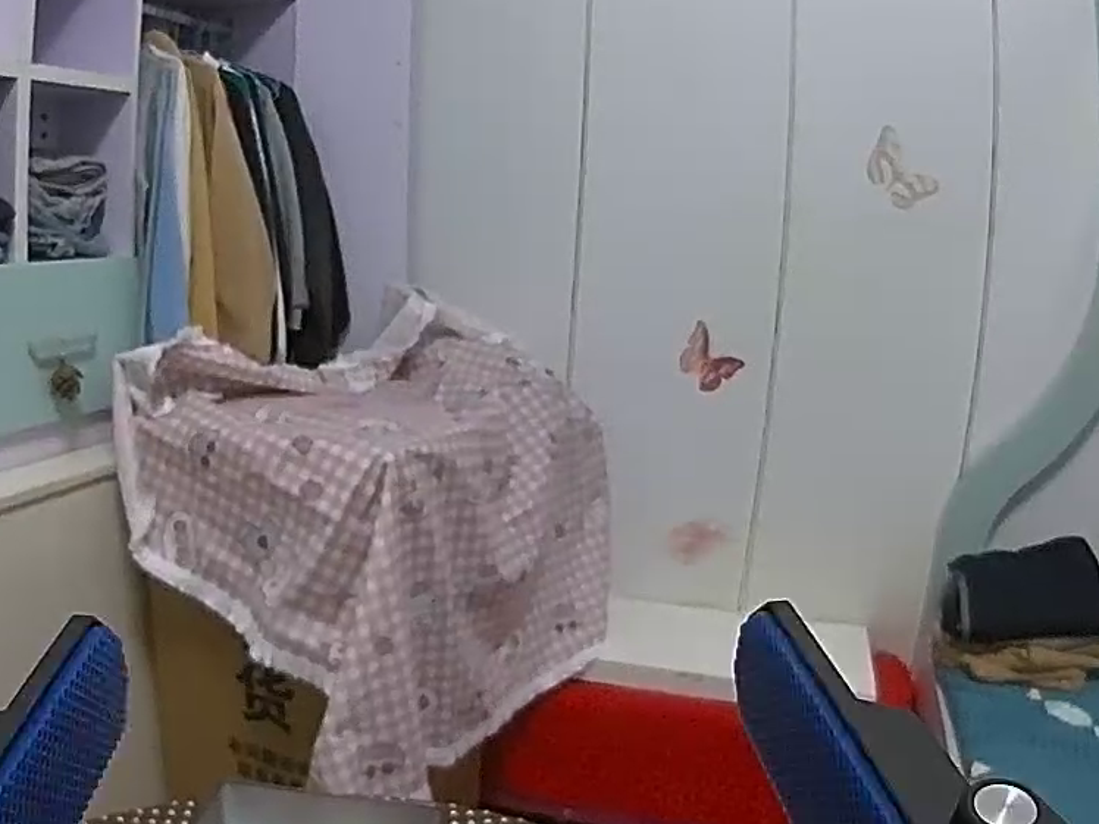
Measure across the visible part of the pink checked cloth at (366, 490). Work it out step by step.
Real size ~ 71.6 cm
Edge pixels: (263, 364), (534, 695)
Apparent size = sqrt((534 - 263)**2 + (695 - 364)**2) = 428 px
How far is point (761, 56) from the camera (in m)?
1.570
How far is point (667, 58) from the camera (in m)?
1.644
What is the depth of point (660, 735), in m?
1.461
